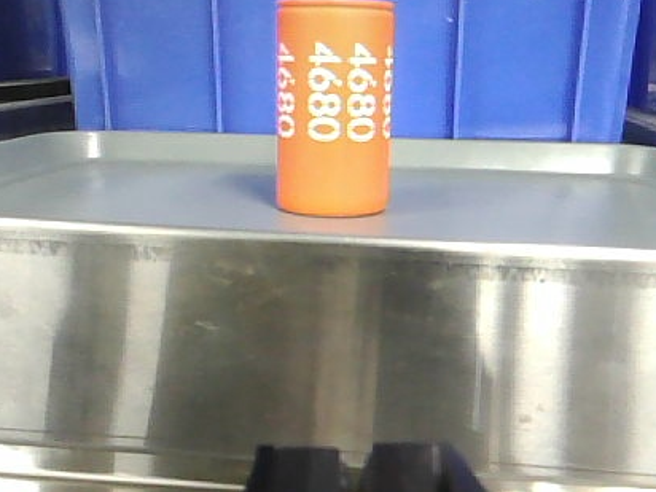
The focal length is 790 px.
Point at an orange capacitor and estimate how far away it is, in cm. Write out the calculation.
Pixel: (335, 105)
Edges: (277, 106), (391, 108)
Size in the image = √((391 - 277)² + (108 - 106)²) = 114 px
Real size ≈ 4.4 cm
Distance = focal length × real size / size in the image = 790 × 4.4 / 114 = 30.5 cm
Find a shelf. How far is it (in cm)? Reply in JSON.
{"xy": [363, 335], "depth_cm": 21.7}
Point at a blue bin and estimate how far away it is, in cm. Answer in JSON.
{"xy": [515, 40], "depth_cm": 43.7}
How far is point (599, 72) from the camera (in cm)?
44.0
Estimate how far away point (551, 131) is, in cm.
45.2
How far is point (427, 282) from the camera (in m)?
0.212
